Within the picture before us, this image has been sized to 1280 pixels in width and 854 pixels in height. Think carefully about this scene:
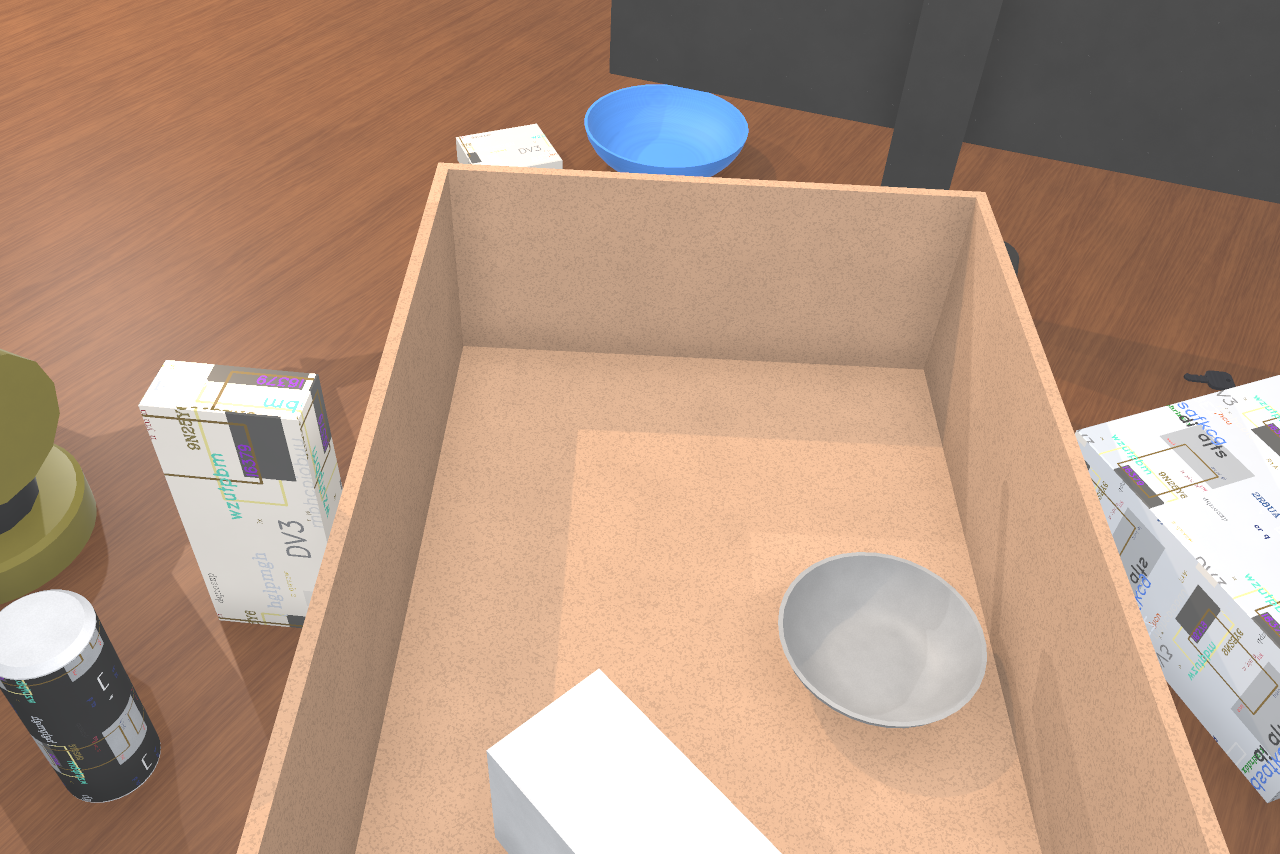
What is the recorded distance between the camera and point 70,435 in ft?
2.679

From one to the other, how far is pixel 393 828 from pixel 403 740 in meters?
0.054

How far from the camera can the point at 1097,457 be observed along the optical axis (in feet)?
2.366

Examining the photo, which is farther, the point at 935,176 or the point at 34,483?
the point at 935,176

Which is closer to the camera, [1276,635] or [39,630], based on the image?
[39,630]

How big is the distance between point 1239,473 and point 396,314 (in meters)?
0.550

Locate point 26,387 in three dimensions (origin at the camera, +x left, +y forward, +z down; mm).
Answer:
(371, 662, -24)

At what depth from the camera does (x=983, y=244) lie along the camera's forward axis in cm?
77.4

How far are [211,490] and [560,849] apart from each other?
27.8cm

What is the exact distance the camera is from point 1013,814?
2.081ft

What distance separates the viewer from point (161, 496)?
2.554 feet

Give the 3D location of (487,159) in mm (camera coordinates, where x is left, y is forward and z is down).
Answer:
(149, 1069, -261)

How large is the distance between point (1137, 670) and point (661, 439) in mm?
403

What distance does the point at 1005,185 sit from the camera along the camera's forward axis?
1131mm

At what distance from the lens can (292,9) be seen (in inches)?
52.90

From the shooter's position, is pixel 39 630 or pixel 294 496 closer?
pixel 39 630

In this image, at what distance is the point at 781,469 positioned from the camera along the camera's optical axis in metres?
0.822
